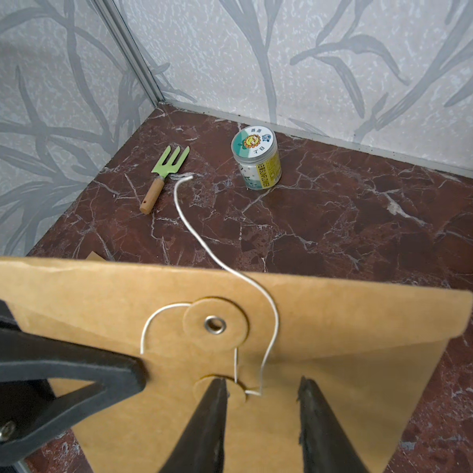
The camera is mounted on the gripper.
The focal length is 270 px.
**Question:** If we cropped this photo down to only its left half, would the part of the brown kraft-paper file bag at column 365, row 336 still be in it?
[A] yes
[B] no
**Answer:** B

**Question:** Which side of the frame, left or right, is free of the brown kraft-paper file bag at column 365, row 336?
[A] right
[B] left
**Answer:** B

